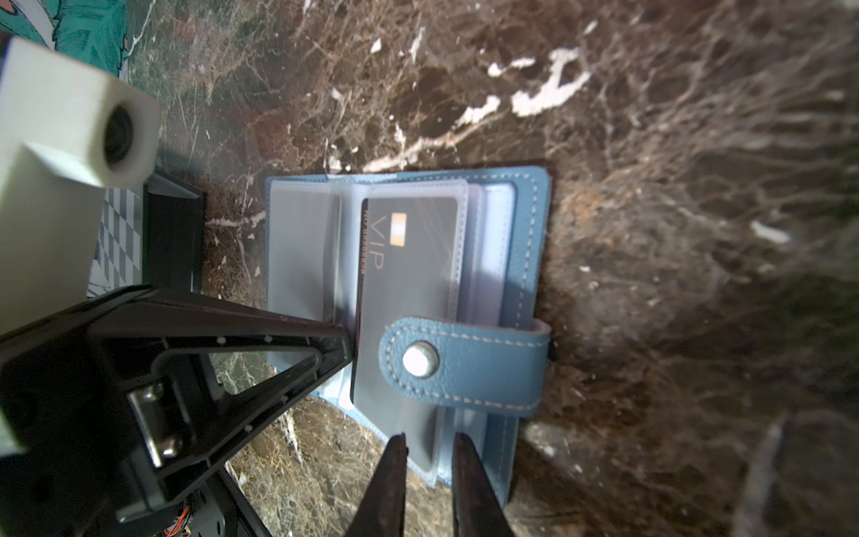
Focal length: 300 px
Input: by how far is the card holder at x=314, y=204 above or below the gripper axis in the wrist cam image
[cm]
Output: 5.3 centimeters up.
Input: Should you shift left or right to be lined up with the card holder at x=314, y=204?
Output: Left.
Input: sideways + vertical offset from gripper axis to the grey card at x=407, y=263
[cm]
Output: 0.5 centimeters left, 4.3 centimeters up.
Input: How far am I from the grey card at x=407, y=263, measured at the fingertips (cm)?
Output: 5.7 centimeters.
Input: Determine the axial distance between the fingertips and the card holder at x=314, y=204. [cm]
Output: 8.0 centimeters.
